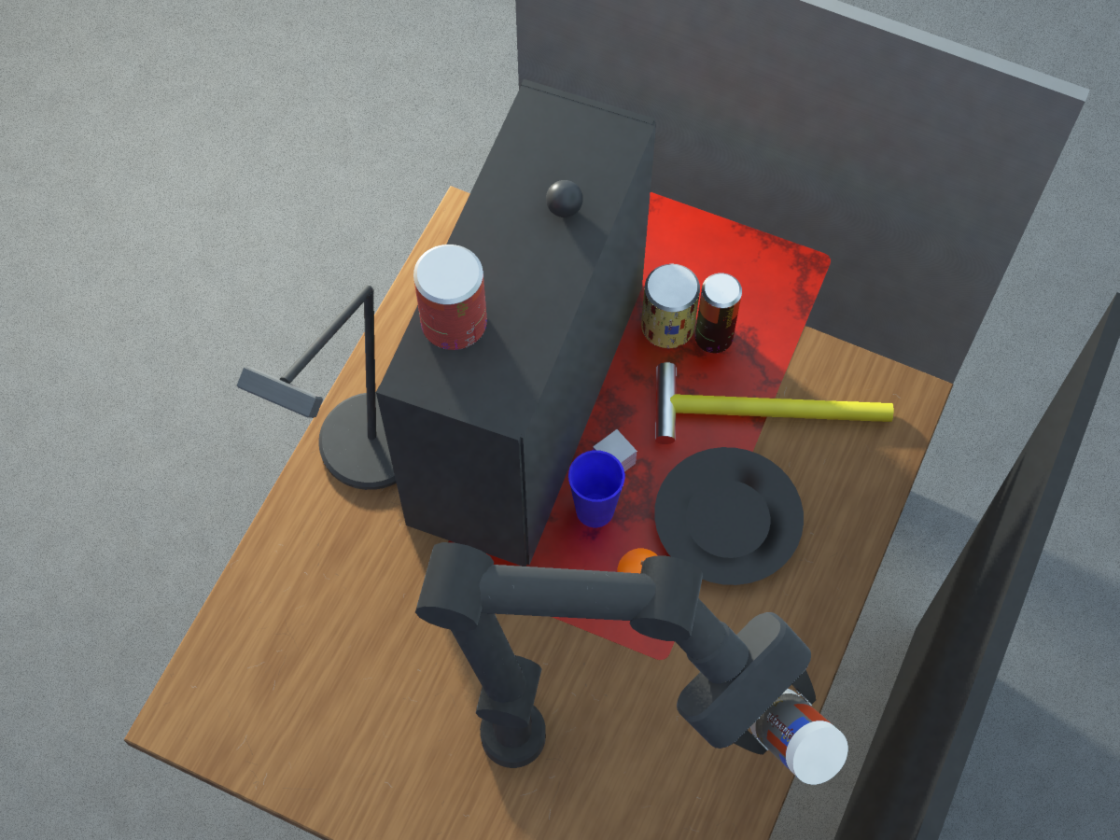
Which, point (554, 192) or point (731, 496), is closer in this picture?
point (554, 192)

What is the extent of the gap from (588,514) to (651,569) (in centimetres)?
48.7

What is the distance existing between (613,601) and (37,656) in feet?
5.783

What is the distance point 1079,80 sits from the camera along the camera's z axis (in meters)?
3.583

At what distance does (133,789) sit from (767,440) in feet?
4.585

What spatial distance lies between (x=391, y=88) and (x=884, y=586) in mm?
1505

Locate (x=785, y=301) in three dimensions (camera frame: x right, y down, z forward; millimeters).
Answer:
(315, -165, 2302)

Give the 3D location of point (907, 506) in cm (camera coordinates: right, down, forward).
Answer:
(66.5, 16.5, 314.5)

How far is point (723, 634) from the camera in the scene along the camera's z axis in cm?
165.1

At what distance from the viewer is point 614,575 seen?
1.608 m

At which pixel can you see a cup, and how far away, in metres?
[595, 483], 2.148 metres

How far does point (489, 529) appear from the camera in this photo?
205.6 centimetres

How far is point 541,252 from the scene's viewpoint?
1.887 m

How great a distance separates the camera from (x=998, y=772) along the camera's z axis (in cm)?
292.1

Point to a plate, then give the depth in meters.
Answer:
(729, 515), 2.157 meters

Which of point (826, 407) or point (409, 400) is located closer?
point (409, 400)

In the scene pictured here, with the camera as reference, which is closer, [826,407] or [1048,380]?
[826,407]

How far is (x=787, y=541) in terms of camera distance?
2.130 metres

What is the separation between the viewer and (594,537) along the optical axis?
2.148 meters
